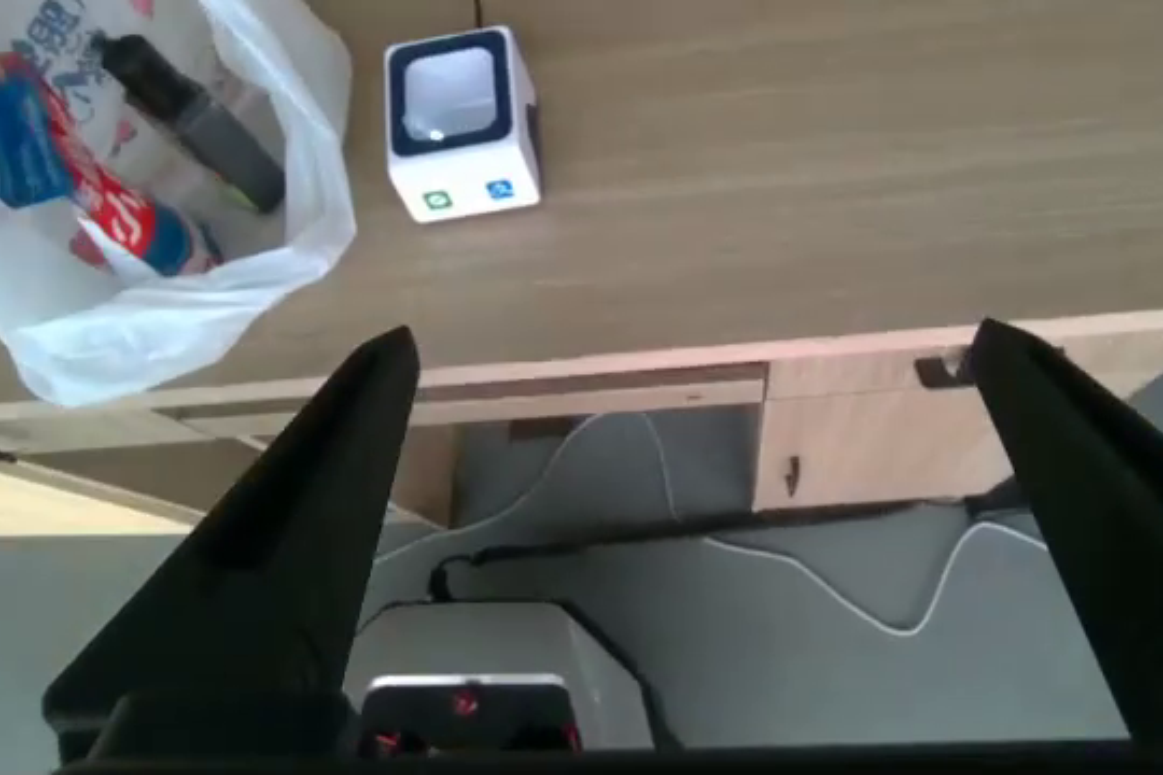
Input: Which side of the image centre is crowded by the dark pump bottle at <166, 95>, left or right?
Output: left
Input: In a horizontally flipped, selfie-style version of this photo, is the bag at <104, 336> on the left or right?
Output: right
